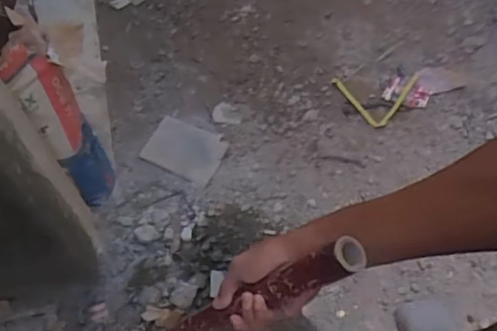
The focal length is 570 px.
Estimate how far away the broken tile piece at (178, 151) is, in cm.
176.1
